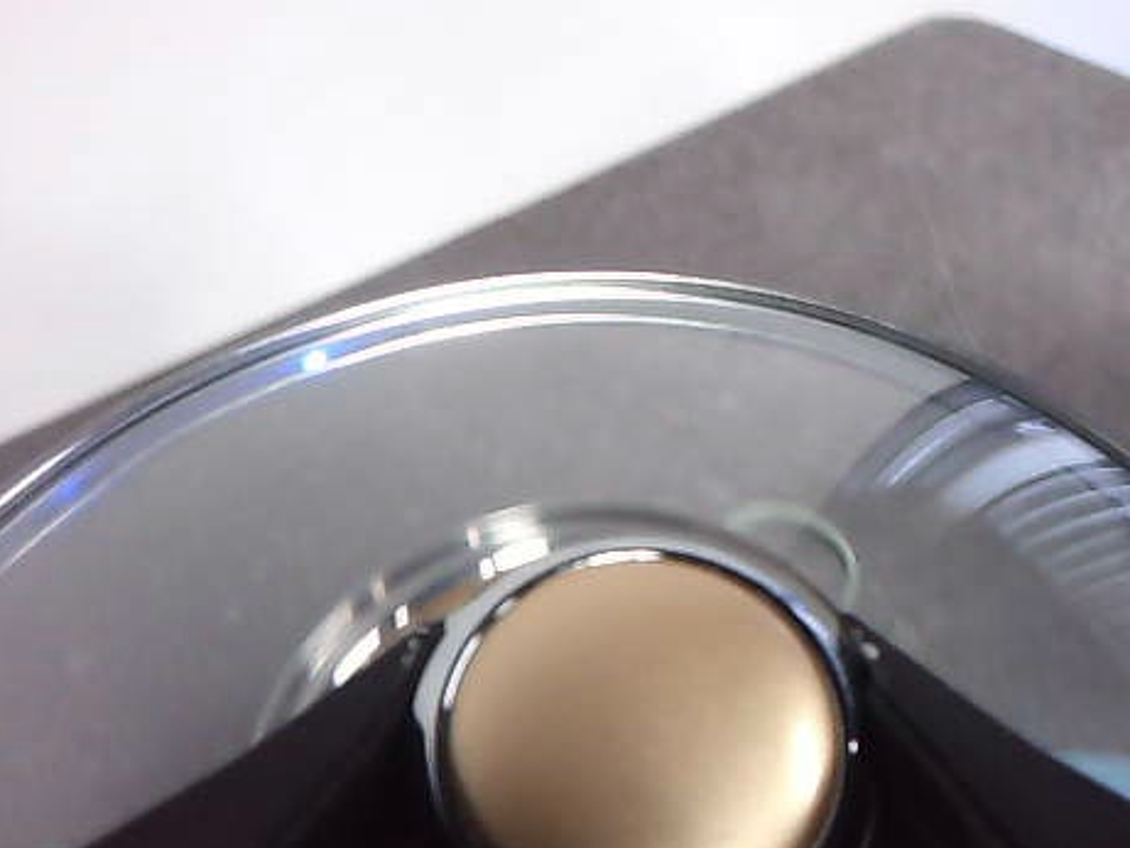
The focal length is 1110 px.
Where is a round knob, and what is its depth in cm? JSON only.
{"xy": [645, 724], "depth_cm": 9.9}
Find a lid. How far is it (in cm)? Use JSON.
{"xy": [322, 488], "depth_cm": 19.1}
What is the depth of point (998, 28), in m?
1.088
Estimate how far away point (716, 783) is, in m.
0.096
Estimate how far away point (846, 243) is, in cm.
84.7
